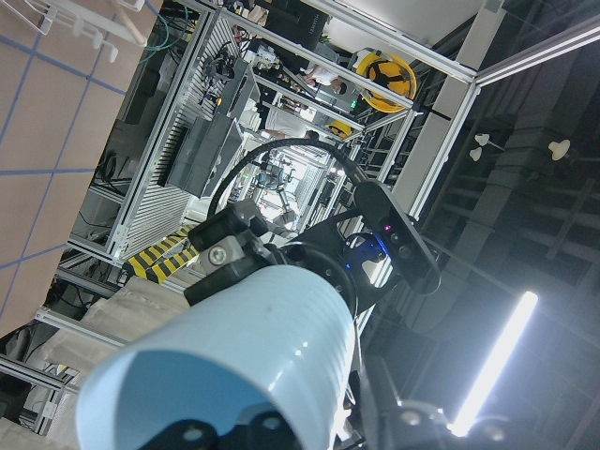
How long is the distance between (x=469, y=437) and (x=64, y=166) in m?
1.20

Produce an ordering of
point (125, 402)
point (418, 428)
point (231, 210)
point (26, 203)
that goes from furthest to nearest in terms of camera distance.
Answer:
point (26, 203), point (231, 210), point (125, 402), point (418, 428)

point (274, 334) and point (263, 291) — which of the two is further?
point (263, 291)

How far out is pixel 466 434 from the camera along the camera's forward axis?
0.344 ft

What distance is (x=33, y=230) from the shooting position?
42.85 inches

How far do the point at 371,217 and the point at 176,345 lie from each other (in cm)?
19.8

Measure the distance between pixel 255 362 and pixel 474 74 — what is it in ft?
4.51

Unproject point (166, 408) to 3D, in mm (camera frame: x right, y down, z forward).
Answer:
(-52, 70, 164)

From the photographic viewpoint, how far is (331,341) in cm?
14.2

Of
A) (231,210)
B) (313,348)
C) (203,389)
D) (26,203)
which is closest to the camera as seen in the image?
(313,348)

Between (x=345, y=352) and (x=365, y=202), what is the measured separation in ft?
0.53

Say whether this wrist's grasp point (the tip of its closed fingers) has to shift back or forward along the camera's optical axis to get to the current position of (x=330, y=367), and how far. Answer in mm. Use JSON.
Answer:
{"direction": "back", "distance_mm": 30}

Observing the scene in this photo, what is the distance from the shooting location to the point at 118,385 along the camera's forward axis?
0.15 meters

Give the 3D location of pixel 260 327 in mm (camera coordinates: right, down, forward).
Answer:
(-13, 30, 125)

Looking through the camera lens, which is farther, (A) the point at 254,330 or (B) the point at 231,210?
(B) the point at 231,210

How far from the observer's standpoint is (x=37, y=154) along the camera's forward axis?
95.6 cm

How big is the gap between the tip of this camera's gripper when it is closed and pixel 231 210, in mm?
101

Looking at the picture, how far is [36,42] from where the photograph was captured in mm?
787

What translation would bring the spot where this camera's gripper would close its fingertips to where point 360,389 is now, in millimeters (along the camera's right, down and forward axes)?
(5, -8, -27)

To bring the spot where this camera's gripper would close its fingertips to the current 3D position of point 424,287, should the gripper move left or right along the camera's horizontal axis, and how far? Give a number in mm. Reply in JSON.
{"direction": "right", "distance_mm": 67}

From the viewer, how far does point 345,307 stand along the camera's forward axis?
17.7cm

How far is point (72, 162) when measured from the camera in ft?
3.73

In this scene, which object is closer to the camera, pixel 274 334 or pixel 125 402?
pixel 274 334

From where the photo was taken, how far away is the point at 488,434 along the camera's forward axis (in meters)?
0.10

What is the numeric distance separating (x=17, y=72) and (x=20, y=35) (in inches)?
2.72

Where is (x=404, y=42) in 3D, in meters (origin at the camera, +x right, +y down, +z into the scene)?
(0.297, -0.537, 1.282)

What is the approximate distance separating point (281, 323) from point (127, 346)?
4.8 centimetres
